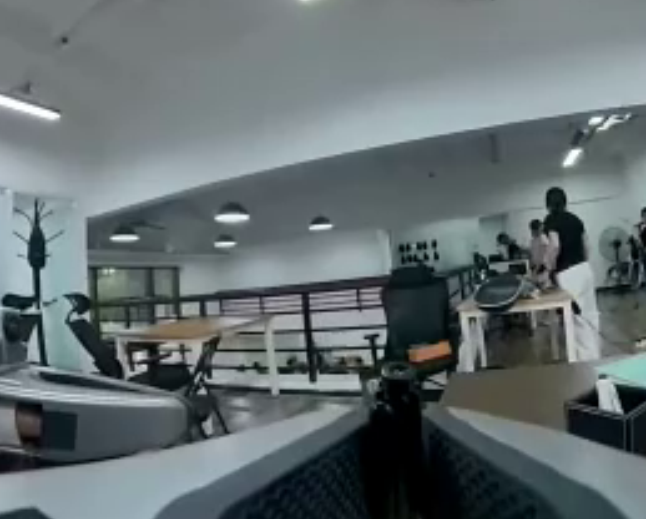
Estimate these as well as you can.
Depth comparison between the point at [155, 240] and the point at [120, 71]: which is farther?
point at [155, 240]
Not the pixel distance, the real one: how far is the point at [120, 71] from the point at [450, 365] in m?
4.68
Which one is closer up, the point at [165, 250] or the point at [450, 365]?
point at [450, 365]
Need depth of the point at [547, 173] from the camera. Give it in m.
4.68
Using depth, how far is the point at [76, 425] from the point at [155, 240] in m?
6.04
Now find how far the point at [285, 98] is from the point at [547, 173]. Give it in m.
3.81
